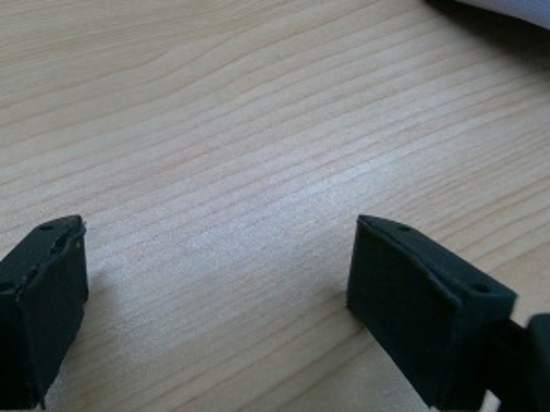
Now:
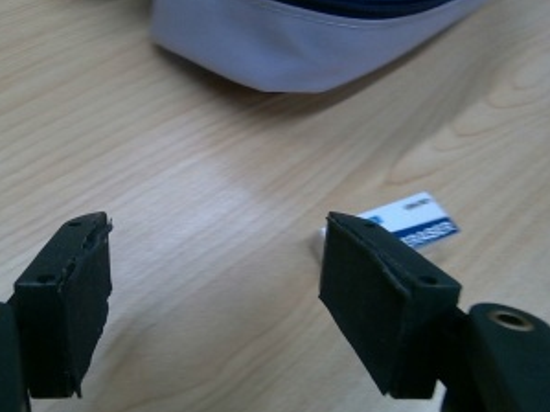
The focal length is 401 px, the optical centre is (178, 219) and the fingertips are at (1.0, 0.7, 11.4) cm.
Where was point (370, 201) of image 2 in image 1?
out of view
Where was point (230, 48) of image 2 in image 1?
out of view
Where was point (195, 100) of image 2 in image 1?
[478, 55]
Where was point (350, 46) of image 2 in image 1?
out of view
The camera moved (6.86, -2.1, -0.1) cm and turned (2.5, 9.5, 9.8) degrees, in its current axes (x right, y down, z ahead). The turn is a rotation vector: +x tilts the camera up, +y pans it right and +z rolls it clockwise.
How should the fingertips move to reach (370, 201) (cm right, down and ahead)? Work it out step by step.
In image 1: out of view, so can't triangulate
Depth: about 14.6 cm
Right of the camera = (x - centre x) * depth / focal length = (370 - 178) * 14.6 / 401 = 7.0 cm
Down from the camera = (y - centre y) * depth / focal length = (201 - 219) * 14.6 / 401 = -0.7 cm
Offset = (right, down, depth) - fingertips = (7.0, -0.7, 14.6) - (1.0, 0.7, 11.4) = (6.0, -1.4, 3.2) cm
Would closing now pinch that exact spot? no
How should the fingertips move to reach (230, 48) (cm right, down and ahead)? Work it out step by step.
In image 1: out of view, so can't triangulate
Depth: about 14.6 cm
Right of the camera = (x - centre x) * depth / focal length = (230 - 178) * 14.6 / 401 = 1.9 cm
Down from the camera = (y - centre y) * depth / focal length = (48 - 219) * 14.6 / 401 = -6.2 cm
Offset = (right, down, depth) - fingertips = (1.9, -6.2, 14.6) - (1.0, 0.7, 11.4) = (0.9, -6.9, 3.2) cm
Would closing now pinch that exact spot? no
